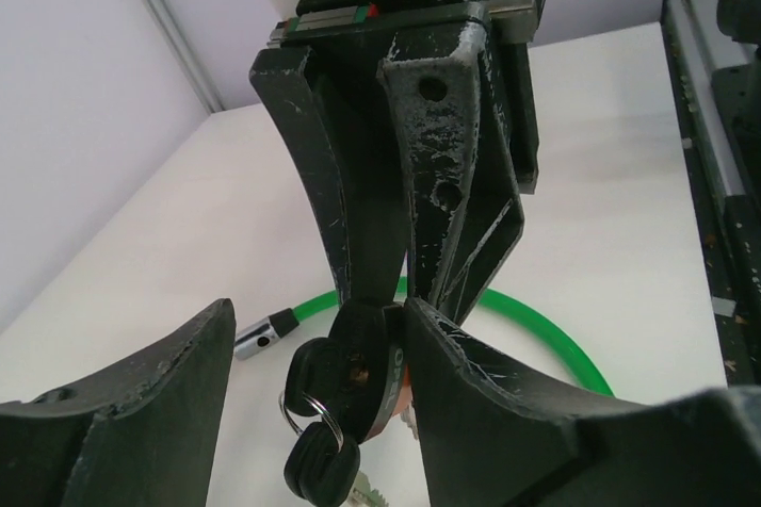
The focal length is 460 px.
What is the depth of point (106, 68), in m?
0.704
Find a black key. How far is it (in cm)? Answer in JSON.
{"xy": [318, 369], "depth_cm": 12.8}
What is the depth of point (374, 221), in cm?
17.0
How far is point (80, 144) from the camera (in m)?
0.668
